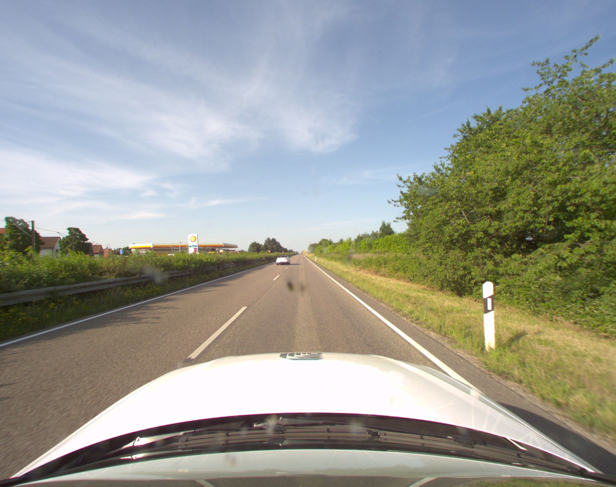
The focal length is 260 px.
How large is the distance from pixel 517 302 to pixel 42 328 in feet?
43.1

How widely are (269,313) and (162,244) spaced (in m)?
77.7

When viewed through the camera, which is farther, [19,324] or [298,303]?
[298,303]

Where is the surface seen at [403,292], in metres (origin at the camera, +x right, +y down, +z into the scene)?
(3.66, 1.87, 10.21)

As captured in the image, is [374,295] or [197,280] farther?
[197,280]

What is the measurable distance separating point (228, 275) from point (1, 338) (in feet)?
48.6

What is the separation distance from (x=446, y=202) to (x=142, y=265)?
1292cm

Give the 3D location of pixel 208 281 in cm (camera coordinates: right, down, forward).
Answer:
(-586, 223, 1506)

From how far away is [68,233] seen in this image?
64.5 meters

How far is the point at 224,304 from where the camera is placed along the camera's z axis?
8047 mm

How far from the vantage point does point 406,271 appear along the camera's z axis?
59.1 ft

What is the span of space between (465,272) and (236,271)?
17.7 meters

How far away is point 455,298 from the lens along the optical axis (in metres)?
9.79

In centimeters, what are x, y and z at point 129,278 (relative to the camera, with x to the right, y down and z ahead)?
(-660, 127, 935)

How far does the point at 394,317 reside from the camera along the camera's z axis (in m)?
6.30

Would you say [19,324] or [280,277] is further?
[280,277]

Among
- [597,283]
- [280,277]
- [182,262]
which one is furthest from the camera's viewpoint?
[280,277]

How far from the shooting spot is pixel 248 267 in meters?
27.9

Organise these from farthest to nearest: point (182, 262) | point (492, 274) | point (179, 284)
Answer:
point (182, 262) → point (179, 284) → point (492, 274)

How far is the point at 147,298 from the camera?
30.0 feet

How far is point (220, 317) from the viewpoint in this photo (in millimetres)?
6339

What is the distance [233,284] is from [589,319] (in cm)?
1267

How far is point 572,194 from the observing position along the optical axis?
684cm
